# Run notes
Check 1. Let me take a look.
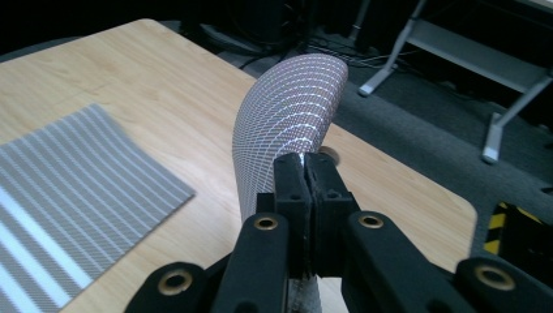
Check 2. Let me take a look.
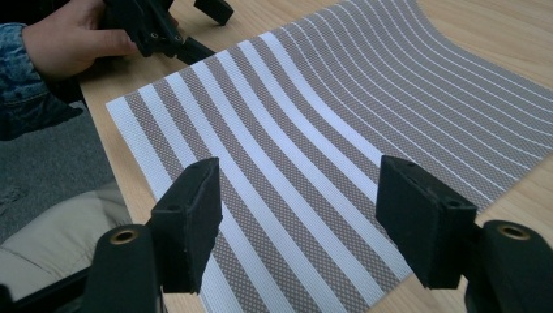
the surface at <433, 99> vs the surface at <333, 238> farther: The surface at <433, 99>.
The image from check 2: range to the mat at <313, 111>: 9 inches.
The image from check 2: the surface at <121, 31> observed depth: 10 inches.
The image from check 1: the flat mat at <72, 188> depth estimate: 14 inches.
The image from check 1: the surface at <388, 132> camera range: 61 inches.
